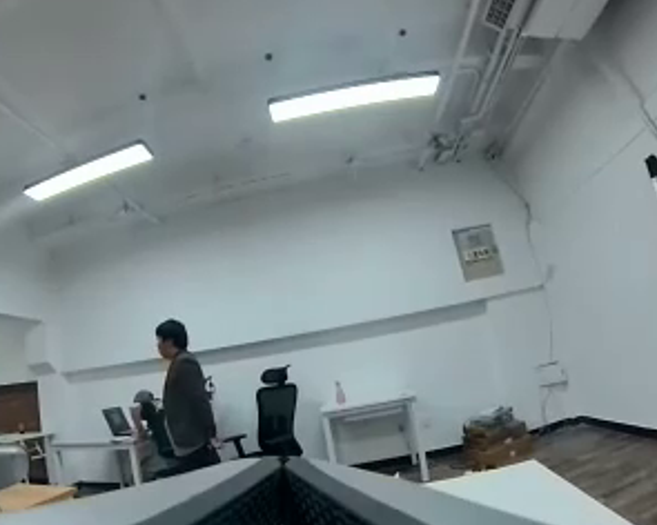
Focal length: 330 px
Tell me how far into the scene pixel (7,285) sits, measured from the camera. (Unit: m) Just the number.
2.46
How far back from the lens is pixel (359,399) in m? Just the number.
2.71
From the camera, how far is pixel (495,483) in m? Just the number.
0.62
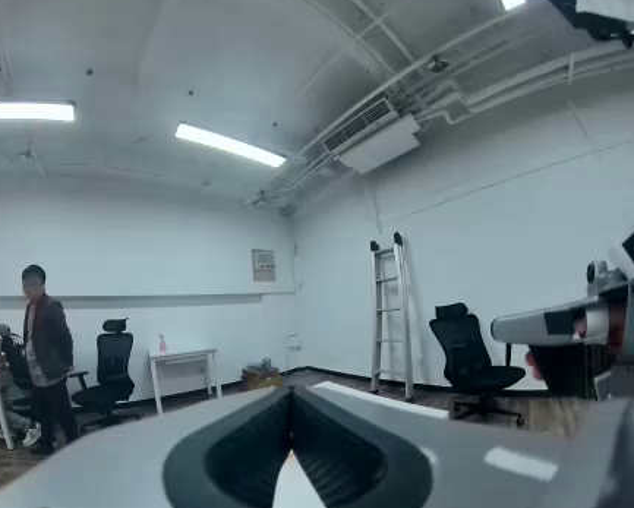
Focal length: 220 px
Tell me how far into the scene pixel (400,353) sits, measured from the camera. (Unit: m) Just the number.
2.24
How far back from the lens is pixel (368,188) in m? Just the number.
2.79
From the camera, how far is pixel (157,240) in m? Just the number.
2.24
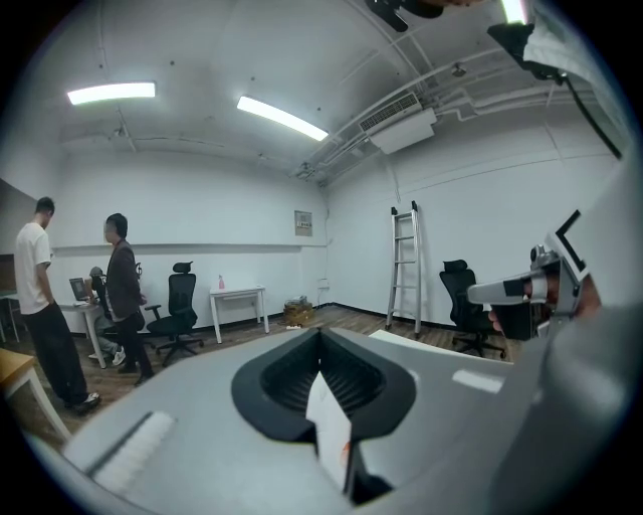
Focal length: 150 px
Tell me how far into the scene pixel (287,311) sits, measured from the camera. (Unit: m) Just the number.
2.37
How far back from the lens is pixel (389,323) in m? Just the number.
1.82
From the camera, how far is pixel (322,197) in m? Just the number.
3.13
